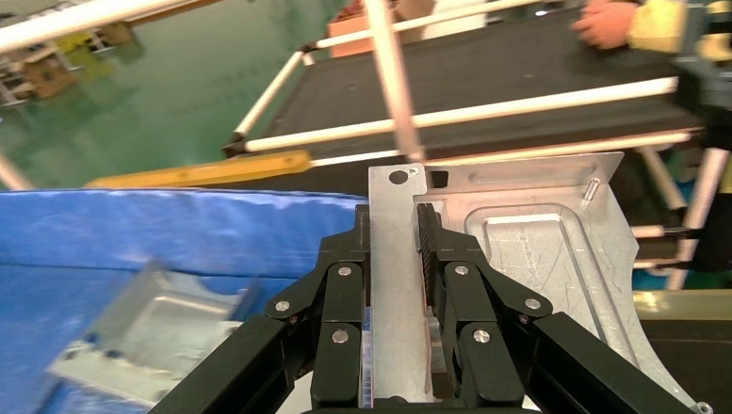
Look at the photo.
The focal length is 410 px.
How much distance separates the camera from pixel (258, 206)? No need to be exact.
Roughly 31 centimeters
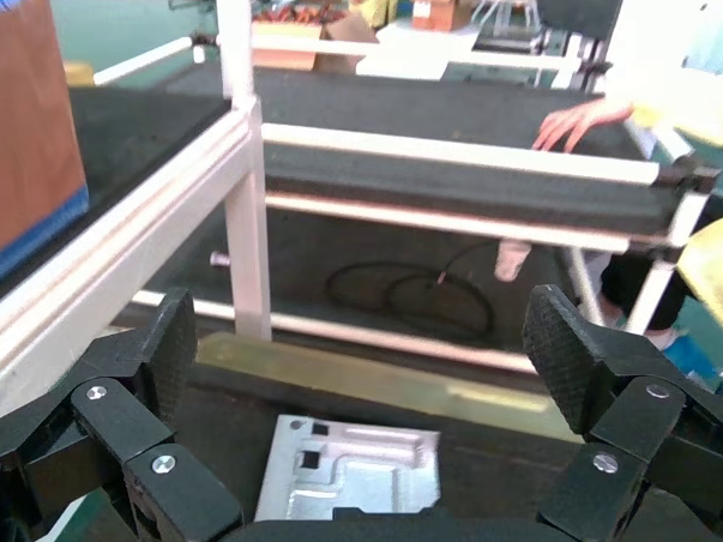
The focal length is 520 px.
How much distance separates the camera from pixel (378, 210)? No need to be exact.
Roughly 85 centimeters
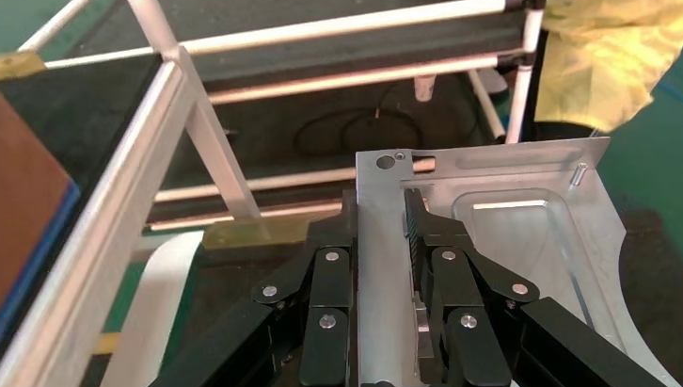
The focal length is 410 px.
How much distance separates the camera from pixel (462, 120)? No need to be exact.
Roughly 123 centimeters
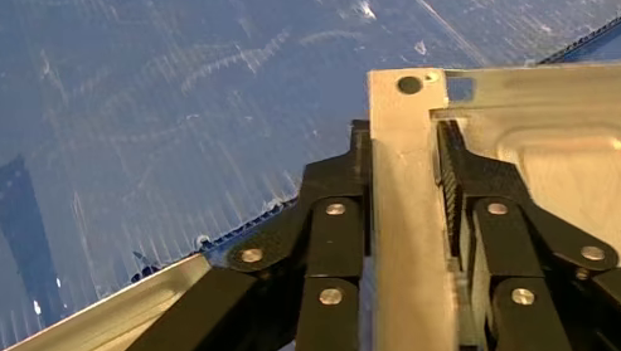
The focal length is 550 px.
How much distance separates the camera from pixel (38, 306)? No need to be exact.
Roughly 18 centimeters
